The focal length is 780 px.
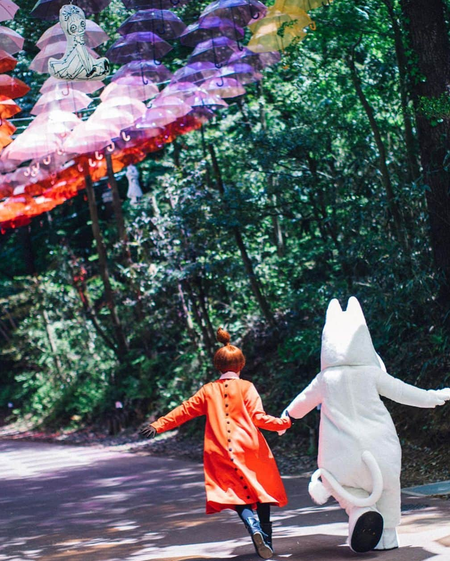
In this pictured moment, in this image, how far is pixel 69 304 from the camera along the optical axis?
21.2m

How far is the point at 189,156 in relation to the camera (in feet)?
52.6

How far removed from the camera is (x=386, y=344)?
10.7 metres

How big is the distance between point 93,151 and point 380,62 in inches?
179

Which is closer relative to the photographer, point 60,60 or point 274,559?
point 274,559

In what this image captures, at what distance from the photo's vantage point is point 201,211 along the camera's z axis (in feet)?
46.6

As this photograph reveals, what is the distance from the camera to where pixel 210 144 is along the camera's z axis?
1476cm

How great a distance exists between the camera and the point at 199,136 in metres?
16.0

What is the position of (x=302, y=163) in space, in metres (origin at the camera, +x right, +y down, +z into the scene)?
(1.27, -1.92, 12.89)

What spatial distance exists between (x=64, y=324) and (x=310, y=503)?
14.3 m

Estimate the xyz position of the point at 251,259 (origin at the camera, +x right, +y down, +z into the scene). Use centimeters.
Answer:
(49, -39, 1472)

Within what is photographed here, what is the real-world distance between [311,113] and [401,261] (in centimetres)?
349

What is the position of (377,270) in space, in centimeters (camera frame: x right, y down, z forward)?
(211, -14, 1078)

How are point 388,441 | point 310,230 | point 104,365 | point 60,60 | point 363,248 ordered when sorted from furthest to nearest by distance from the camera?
1. point 104,365
2. point 310,230
3. point 363,248
4. point 60,60
5. point 388,441

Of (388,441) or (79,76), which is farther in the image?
(79,76)

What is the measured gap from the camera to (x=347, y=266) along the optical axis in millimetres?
11771

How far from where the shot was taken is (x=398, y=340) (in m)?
10.6

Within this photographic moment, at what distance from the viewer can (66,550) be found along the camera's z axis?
6.86 meters

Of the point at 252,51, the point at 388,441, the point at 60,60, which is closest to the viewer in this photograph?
the point at 388,441

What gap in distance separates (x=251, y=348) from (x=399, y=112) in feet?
17.5

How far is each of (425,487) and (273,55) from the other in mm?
5642

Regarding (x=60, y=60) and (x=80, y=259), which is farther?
(x=80, y=259)

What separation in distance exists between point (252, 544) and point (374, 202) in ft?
21.2
